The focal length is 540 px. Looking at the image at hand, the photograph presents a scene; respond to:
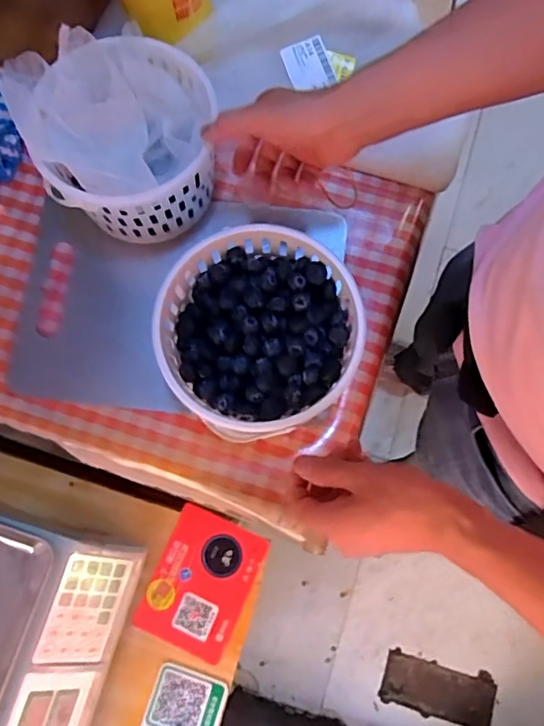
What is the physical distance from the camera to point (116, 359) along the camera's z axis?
59.5 cm

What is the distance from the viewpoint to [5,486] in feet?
2.322

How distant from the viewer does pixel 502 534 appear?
0.353m

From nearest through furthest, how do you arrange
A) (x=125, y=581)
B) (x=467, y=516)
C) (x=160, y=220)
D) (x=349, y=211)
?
1. (x=467, y=516)
2. (x=160, y=220)
3. (x=349, y=211)
4. (x=125, y=581)

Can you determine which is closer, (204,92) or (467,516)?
(467,516)

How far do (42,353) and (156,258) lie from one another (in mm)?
161

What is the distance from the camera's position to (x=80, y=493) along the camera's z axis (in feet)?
2.304

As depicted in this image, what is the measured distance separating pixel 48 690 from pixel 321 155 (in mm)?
620

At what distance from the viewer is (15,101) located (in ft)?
1.561

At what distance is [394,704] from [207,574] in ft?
2.790

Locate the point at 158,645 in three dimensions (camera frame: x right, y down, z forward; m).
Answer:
(-0.139, 0.343, 0.670)

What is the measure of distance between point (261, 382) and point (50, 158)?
27.7 cm

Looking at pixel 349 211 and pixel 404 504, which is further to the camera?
pixel 349 211

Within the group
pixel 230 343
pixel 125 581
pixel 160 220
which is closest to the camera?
pixel 230 343

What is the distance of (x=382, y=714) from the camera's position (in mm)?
1253

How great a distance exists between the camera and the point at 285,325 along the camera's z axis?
0.468m

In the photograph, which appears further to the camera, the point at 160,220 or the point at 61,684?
the point at 61,684

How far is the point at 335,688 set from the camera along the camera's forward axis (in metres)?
1.256

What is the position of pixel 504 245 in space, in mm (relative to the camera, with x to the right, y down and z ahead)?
(174, -89, 400)

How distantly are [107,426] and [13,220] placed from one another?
0.263 m

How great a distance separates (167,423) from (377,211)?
1.063 ft

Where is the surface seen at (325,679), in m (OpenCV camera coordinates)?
(0.121, 0.721, 1.262)

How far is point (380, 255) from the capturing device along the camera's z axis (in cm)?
58.0
